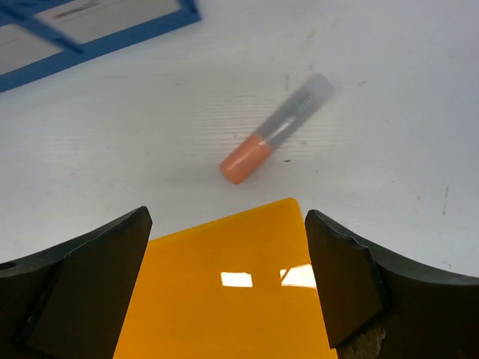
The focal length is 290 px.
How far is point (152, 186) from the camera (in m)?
0.271
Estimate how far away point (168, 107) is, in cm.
26.3
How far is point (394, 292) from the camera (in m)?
0.068
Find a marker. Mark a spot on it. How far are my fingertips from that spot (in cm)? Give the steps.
Where the fingertips would meet: pixel (227, 216), depth ≈ 14.9 cm
Marker: pixel (276, 139), depth ≈ 25.0 cm
Forward = object depth − fingertip depth = 25.0 − 14.9 = 10.1 cm
Right of the fingertips ≈ 3.8 cm
Down from the fingertips ≈ -5.4 cm
Total distance = √(forward² + right² + down²) = √(10.1² + 3.8² + (-5.4)²) = 12.1 cm
